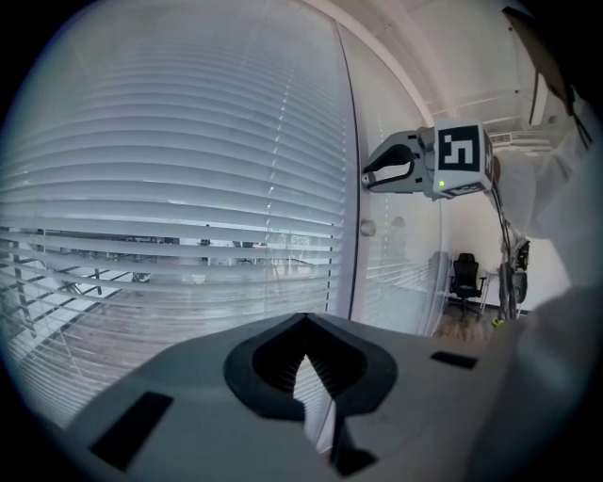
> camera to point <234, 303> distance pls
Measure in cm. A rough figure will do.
Approximately 17 cm.
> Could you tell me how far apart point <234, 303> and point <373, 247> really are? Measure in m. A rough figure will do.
Approximately 0.32 m.
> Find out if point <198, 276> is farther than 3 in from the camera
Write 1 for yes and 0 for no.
1
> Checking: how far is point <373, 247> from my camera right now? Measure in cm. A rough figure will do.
Approximately 33 cm.
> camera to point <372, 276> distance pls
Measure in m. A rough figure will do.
Approximately 0.33 m.
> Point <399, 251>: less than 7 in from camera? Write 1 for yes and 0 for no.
0
